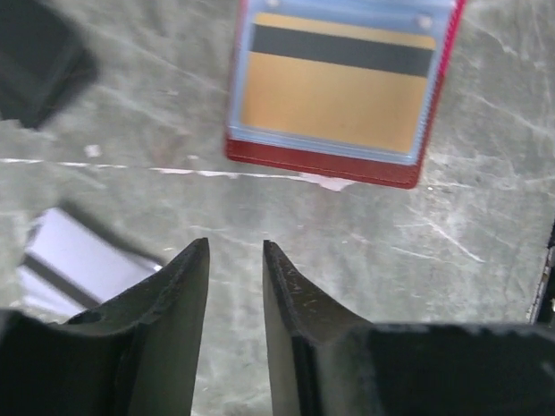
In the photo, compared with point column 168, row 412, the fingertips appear higher.
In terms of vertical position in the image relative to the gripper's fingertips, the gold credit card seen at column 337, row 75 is further up.
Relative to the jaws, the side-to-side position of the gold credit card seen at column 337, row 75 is 5 centimetres right.
